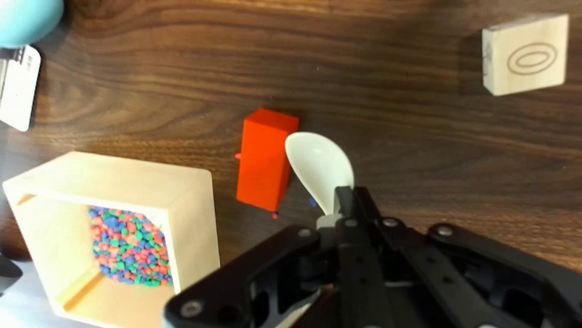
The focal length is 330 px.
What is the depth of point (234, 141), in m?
0.24
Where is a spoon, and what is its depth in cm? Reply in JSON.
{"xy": [320, 164], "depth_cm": 18.0}
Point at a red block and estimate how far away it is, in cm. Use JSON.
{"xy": [261, 164], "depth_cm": 21.0}
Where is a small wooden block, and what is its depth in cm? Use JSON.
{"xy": [529, 56], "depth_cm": 16.0}
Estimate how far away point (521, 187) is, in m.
0.21
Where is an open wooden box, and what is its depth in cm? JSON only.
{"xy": [195, 223], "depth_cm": 24.5}
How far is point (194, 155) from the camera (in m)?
0.26
